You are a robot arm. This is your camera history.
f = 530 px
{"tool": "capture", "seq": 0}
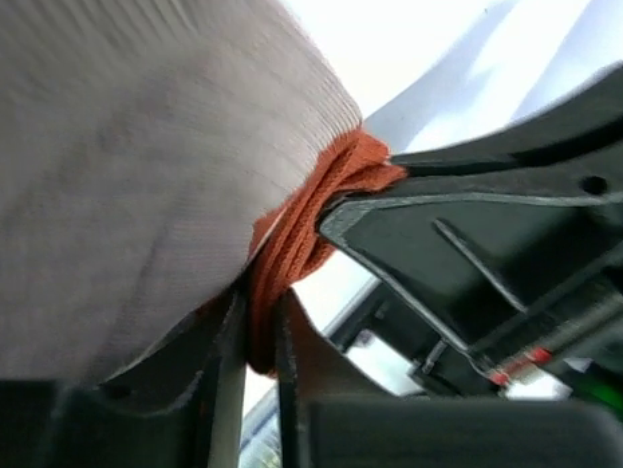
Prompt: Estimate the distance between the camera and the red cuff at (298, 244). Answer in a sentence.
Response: From the viewpoint of this photo, the red cuff at (298, 244) is 5.5 inches away.

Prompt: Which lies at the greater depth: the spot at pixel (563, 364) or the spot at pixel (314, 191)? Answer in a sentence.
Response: Comparing the spot at pixel (314, 191) and the spot at pixel (563, 364), the more distant object is the spot at pixel (563, 364).

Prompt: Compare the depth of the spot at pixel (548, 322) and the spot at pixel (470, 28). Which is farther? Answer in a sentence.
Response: Between the spot at pixel (470, 28) and the spot at pixel (548, 322), the one that lies farther from the camera is the spot at pixel (470, 28).

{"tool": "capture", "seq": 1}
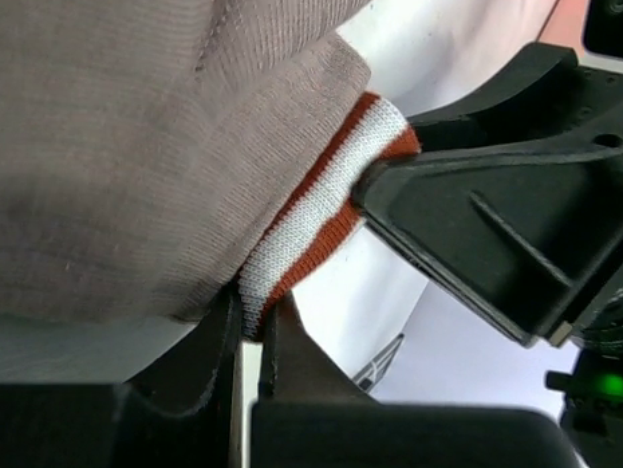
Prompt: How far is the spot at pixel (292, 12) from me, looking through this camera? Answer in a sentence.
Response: Seen from the camera, the spot at pixel (292, 12) lies at a depth of 4.0 inches.

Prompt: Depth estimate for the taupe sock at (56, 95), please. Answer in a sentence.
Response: The estimated depth of the taupe sock at (56, 95) from the camera is 2.8 inches.

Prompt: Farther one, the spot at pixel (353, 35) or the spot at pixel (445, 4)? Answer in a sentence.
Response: Of the two, the spot at pixel (353, 35) and the spot at pixel (445, 4), the farther is the spot at pixel (445, 4).

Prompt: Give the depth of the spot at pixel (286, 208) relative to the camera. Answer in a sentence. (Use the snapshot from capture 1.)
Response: The camera sees the spot at pixel (286, 208) at a depth of 5.2 inches.

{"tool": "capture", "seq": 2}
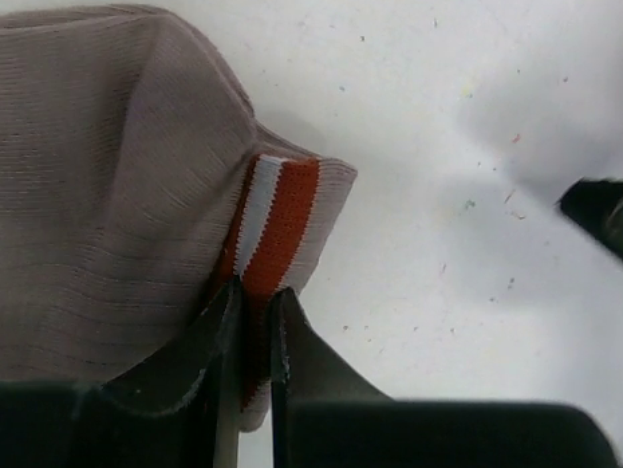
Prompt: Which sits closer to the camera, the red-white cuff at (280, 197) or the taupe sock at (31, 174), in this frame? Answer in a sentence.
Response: Of the red-white cuff at (280, 197) and the taupe sock at (31, 174), nearest the camera position is the taupe sock.

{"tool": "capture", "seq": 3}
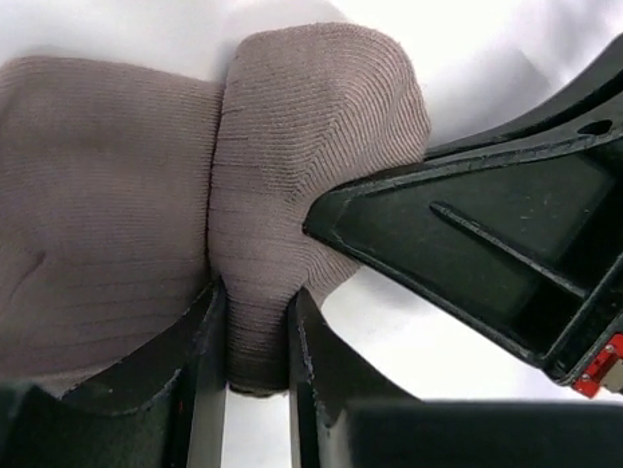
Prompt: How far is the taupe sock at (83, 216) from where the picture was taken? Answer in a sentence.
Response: The camera's distance to the taupe sock at (83, 216) comes out to 5.0 inches.

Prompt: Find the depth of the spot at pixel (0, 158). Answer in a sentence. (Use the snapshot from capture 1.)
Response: The spot at pixel (0, 158) appears at a camera distance of 2.7 inches.

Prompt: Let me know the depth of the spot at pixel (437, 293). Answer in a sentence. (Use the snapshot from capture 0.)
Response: Seen from the camera, the spot at pixel (437, 293) lies at a depth of 6.7 inches.

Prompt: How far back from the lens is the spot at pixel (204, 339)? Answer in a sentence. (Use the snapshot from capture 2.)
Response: The z-distance from the camera to the spot at pixel (204, 339) is 3.9 inches.

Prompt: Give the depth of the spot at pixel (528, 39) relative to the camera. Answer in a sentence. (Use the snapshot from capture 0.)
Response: The z-distance from the camera to the spot at pixel (528, 39) is 11.7 inches.

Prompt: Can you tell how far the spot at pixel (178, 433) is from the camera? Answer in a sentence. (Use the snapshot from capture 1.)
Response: The spot at pixel (178, 433) has a depth from the camera of 1.7 inches.

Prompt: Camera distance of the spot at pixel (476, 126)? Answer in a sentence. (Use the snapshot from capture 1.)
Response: The camera's distance to the spot at pixel (476, 126) comes out to 7.2 inches.

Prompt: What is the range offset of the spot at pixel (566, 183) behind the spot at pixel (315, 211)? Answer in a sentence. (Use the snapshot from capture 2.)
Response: Depth-wise, the spot at pixel (566, 183) exceeds the spot at pixel (315, 211) by 5.6 inches.

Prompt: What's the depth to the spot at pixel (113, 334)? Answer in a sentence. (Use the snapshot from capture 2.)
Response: The picture puts the spot at pixel (113, 334) at a depth of 5.7 inches.

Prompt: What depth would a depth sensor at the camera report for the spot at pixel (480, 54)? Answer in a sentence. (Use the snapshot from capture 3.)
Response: The picture puts the spot at pixel (480, 54) at a depth of 7.7 inches.

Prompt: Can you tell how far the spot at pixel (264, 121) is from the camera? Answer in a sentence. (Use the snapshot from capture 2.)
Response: In camera coordinates, the spot at pixel (264, 121) has a depth of 6.2 inches.

